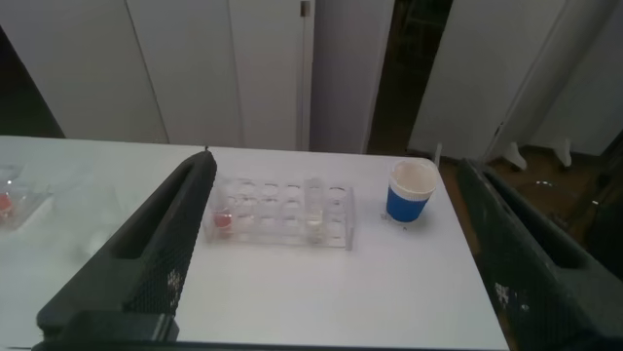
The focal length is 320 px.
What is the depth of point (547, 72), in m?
1.387
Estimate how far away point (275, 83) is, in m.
1.150
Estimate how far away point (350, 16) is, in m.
1.072
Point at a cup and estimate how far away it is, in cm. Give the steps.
Location: (414, 172)
Edge pixels: (408, 221), (415, 157)
Span in the image = √((415 - 408)² + (221 - 157)²) = 64 px
Real span ≈ 10.9 cm
Depth = focal length · real span / span in the image = 320 · 10.9 / 64 = 54.5 cm
